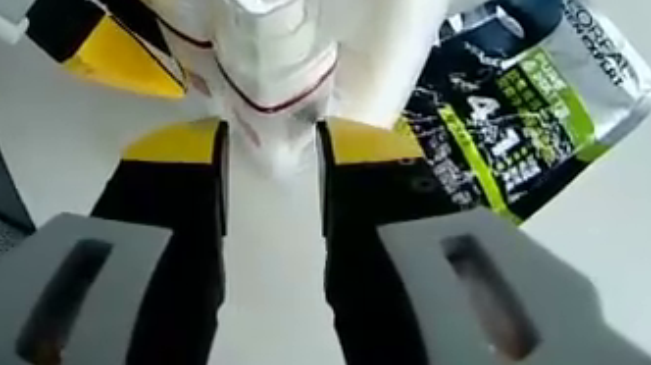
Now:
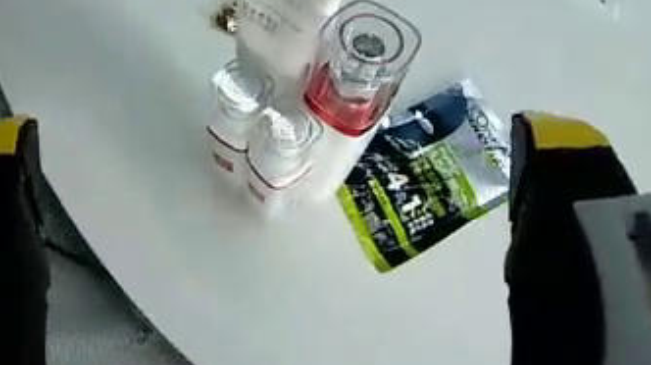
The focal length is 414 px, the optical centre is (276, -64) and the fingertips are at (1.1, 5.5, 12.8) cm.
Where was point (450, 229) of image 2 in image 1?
[563, 179]
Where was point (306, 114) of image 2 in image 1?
out of view
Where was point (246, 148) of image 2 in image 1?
[208, 37]
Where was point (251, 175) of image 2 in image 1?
[230, 94]
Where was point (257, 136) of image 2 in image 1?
[223, 4]
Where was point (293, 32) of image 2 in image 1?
out of view
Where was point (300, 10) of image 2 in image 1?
out of view
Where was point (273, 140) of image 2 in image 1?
out of view
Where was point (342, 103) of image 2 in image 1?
out of view
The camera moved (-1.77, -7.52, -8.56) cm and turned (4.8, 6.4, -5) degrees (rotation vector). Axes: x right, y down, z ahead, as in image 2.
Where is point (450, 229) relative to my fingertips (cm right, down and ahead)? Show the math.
Match in image 1: (563, 179)
Lens distortion: too large to triangulate
Depth ~ 22.1 cm
Right of the camera ~ 12.4 cm
Down from the camera ~ 20.8 cm
From the fingertips = (right, down, depth) - fingertips = (12.4, 20.8, 22.1) - (1.1, 5.5, 12.8) = (11.3, 15.3, 9.3) cm
If I closed now, would that point be between the fingertips? no
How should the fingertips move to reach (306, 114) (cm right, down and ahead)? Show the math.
Match in image 1: out of view, so can't triangulate
Depth ~ 18.0 cm
Right of the camera ~ 1.4 cm
Down from the camera ~ 8.3 cm
From the fingertips = (right, down, depth) - fingertips = (1.4, 8.3, 18.0) - (1.1, 5.5, 12.8) = (0.3, 2.8, 5.2) cm
If I closed now, would that point be between the fingertips? no
